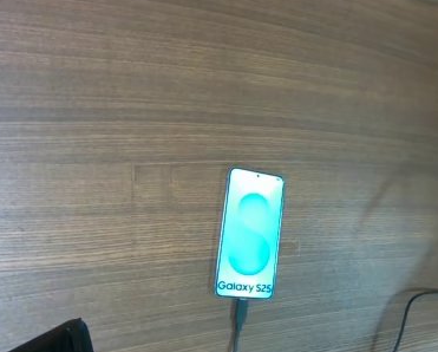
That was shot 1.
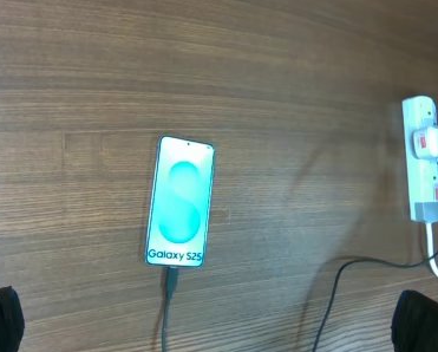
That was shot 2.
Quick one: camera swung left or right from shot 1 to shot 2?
Right
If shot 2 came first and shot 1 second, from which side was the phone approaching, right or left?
Left
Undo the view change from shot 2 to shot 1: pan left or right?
Right
